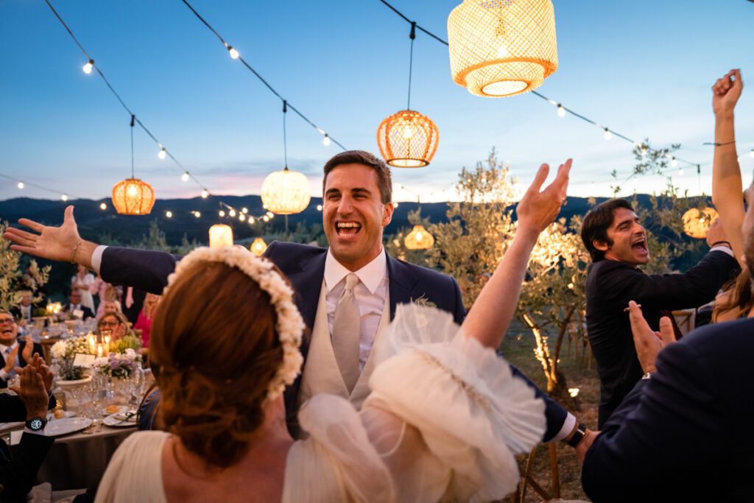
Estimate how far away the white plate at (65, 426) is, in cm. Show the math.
Opposite edges: (44, 429), (92, 422)
Physical size ≈ 34.0 cm
Apparent size = √((92 - 44)² + (429 - 422)²) = 49 px
Focal length ≈ 410 px
Depth = focal length · physical size / apparent size = 410 · 34.0 / 49 = 284.5 cm
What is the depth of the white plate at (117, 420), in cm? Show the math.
Opposite edges: (102, 422), (136, 418)
Physical size ≈ 24.9 cm
Apparent size = √((136 - 102)² + (422 - 418)²) = 34 px
Depth = focal length · physical size / apparent size = 410 · 24.9 / 34 = 300.3 cm
